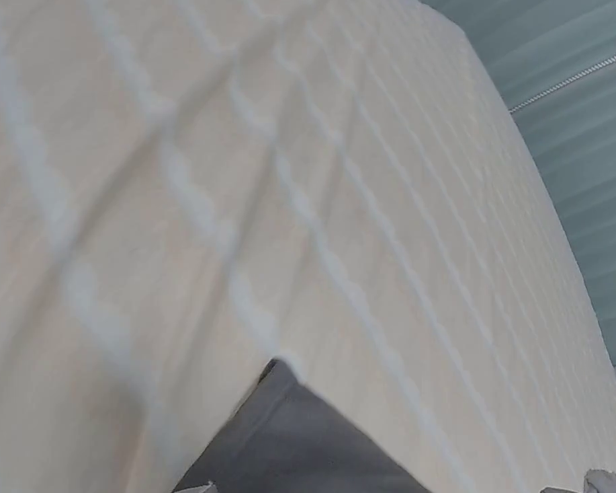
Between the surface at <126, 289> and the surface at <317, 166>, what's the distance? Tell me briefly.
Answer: roughly 0.172 m
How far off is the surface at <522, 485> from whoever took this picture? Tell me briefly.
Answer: 0.294 m, roughly.
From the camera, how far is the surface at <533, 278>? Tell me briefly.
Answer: I'd estimate 0.559 m.
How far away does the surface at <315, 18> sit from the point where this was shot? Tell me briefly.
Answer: Approximately 0.383 m.
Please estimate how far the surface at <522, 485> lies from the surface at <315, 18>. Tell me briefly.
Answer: approx 0.596 m
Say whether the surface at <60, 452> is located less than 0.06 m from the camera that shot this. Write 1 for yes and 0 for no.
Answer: 0
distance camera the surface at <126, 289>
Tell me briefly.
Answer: Close to 0.161 m.
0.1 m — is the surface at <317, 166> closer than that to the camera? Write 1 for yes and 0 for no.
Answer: 0
